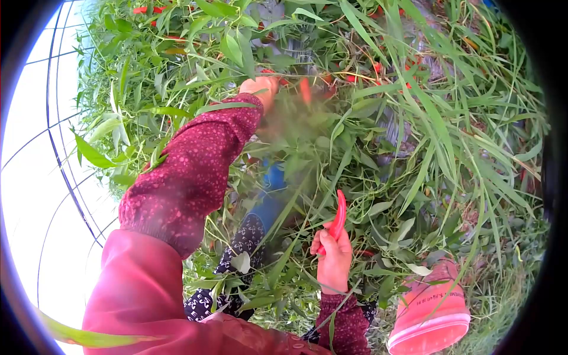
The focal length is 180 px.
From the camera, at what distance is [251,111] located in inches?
11.58

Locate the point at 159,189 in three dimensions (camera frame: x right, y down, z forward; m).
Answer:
(-0.131, 0.015, 0.168)

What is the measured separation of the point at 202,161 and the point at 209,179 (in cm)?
2.6

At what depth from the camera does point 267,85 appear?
324 mm

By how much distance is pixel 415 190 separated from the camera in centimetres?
21.0

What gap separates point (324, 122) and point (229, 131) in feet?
0.575

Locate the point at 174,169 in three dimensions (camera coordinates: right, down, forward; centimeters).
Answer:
(-11.8, -0.8, 18.2)

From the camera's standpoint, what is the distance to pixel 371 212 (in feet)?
1.323

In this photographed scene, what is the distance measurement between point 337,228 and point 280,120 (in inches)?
11.02

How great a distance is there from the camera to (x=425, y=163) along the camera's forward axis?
0.201 m

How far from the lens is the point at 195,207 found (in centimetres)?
18.3

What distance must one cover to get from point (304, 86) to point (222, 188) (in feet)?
0.854

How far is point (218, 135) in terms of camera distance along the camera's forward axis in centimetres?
25.0

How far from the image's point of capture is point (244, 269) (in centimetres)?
32.6

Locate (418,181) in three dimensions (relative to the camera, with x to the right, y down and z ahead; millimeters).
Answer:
(203, 7, 207)

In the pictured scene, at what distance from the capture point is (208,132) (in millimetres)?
243

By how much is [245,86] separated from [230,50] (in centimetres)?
14.7
